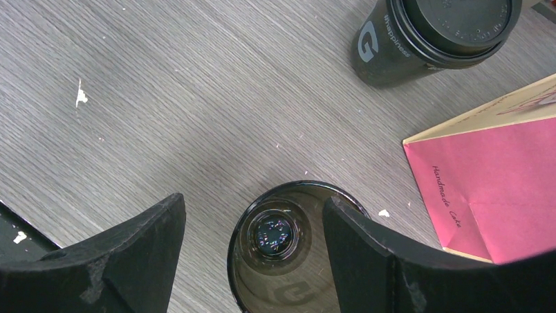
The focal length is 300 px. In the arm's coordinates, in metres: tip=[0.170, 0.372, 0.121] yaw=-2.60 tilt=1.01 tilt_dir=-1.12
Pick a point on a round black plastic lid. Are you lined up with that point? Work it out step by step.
Round black plastic lid: at (461, 23)
Spot straight below the gripper: (237, 204)
Error right in the picture ≈ 0.131 m
Error up in the picture ≈ 0.111 m
Picture right, in the arm's axes = (cos(yaw), sin(yaw)) = (cos(-2.60), sin(-2.60)) = (-0.857, -0.516)
Picture up, in the arm's axes = (-sin(yaw), cos(yaw)) = (0.516, -0.857)
Move = error right * picture right + error up * picture up = 0.131 * (-0.857, -0.516) + 0.111 * (0.516, -0.857) = (-0.055, -0.163) m
New position = tip + move = (0.170, 0.372) + (-0.055, -0.163) = (0.115, 0.209) m
Distance to move = sqrt((-0.055)^2 + (-0.163)^2) = 0.172 m
Lined up (within 0.02 m)? 0.172 >= 0.02, so no
